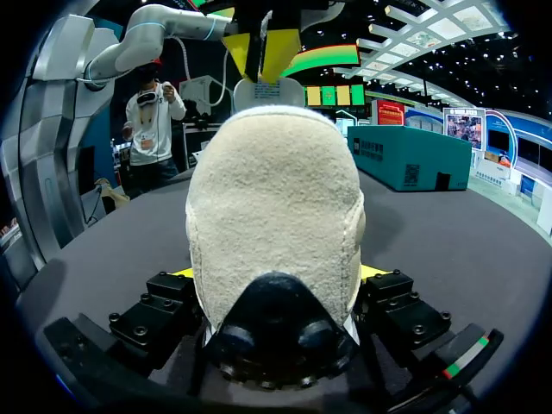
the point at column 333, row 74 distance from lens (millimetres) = 5062
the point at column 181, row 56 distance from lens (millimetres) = 3231
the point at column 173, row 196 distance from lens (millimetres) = 358
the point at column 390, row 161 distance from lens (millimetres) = 350
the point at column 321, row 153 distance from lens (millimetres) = 63
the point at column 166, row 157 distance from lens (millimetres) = 1239
